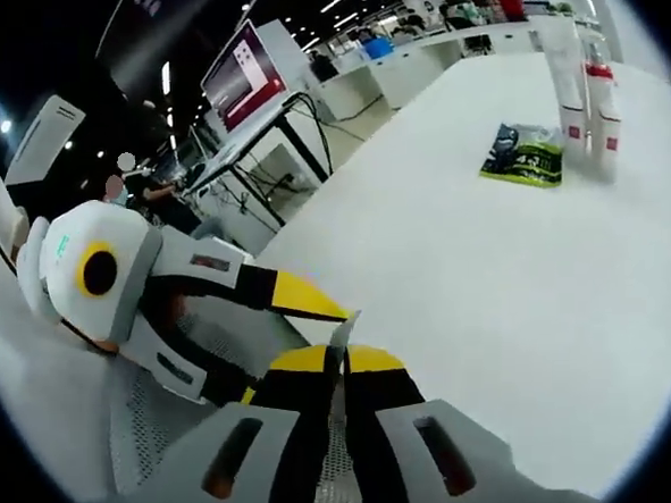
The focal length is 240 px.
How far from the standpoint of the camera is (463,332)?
176 mm

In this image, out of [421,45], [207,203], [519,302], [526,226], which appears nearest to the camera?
[519,302]

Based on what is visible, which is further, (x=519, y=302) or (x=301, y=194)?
(x=301, y=194)

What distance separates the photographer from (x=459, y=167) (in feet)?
1.02

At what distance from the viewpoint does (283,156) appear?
1858 mm

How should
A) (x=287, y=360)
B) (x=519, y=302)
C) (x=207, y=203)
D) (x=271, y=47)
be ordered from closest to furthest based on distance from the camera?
(x=287, y=360), (x=519, y=302), (x=207, y=203), (x=271, y=47)

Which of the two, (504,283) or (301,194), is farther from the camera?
(301,194)

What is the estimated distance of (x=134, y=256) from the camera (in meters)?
0.10

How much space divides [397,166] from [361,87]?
11.654 feet

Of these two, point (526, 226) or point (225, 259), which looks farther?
point (526, 226)

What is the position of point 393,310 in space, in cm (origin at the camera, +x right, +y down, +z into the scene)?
(5.7, 5.9, 23.0)

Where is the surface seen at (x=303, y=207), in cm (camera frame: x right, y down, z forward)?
(-6.4, -9.0, 48.0)

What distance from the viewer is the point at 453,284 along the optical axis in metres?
0.21

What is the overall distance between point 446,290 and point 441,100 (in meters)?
0.57

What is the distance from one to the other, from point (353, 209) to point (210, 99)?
64.9 cm

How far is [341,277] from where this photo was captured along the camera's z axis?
0.30m

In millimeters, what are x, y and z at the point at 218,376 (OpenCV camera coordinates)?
(-64, 69, 108)

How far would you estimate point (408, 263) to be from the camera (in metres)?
0.26

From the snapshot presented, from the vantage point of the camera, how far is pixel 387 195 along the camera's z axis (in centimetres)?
35.7

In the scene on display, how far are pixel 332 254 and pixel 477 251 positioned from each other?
192 mm

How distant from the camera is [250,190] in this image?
1434 millimetres

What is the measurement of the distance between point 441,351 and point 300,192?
2139 mm

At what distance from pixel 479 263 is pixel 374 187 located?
234mm
